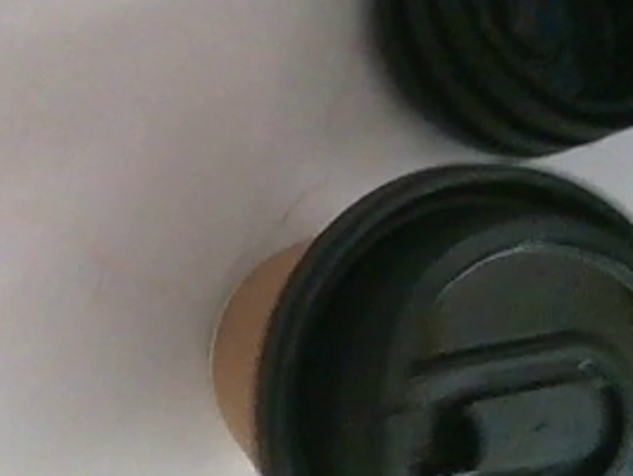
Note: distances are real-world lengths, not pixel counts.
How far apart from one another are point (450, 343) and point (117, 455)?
0.110m

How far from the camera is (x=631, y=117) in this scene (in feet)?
0.905

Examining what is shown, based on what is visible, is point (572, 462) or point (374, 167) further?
point (374, 167)

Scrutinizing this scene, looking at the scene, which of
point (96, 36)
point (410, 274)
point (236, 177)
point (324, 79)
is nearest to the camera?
point (410, 274)

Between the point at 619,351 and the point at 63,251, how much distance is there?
130 millimetres

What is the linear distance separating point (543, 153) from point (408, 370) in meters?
0.153

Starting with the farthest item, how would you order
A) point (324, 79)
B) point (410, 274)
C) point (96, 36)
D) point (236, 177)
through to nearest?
point (324, 79) > point (236, 177) > point (96, 36) > point (410, 274)

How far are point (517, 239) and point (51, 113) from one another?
12.6 centimetres

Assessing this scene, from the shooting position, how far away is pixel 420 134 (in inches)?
11.84

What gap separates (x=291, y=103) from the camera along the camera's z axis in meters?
0.275

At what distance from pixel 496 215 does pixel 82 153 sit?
0.115 m

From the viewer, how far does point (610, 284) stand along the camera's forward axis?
17.3 cm

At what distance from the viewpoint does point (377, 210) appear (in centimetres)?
16.5

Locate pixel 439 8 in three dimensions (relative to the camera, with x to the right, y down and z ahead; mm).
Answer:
(33, -63, 262)

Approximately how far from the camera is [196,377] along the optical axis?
24.8 centimetres

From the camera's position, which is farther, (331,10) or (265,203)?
(331,10)

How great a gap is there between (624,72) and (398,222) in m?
0.160

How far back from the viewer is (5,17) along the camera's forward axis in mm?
228

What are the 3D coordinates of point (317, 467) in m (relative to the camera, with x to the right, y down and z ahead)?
(0.000, 0.038, 0.156)

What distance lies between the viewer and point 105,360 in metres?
0.234

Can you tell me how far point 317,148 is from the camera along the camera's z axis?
0.278 meters

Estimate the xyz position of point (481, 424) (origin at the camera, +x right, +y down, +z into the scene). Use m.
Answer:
(0.026, 0.030, 0.158)

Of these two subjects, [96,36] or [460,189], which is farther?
[96,36]
